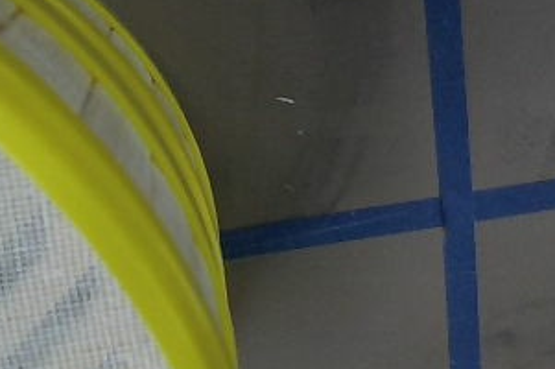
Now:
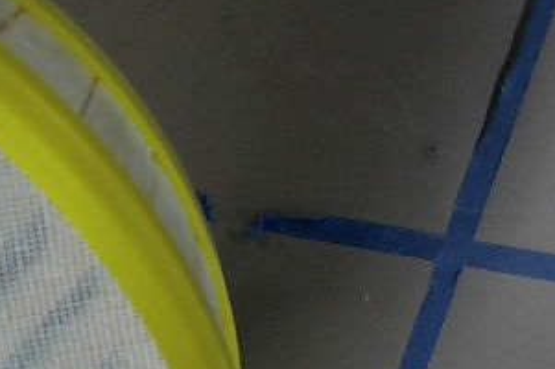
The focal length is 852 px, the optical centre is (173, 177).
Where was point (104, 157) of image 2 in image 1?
moved
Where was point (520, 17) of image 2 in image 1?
out of view
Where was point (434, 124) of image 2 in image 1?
out of view
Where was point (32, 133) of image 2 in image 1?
moved
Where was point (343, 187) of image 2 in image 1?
out of view
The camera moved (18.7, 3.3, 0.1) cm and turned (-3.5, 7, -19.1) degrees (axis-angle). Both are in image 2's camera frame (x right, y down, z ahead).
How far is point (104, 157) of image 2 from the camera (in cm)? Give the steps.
In image 1: it moved, so can't triangulate
Estimated depth ≈ 10.7 cm
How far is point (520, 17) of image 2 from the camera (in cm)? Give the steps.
In image 1: out of view, so can't triangulate
Estimated depth ≈ 25.9 cm
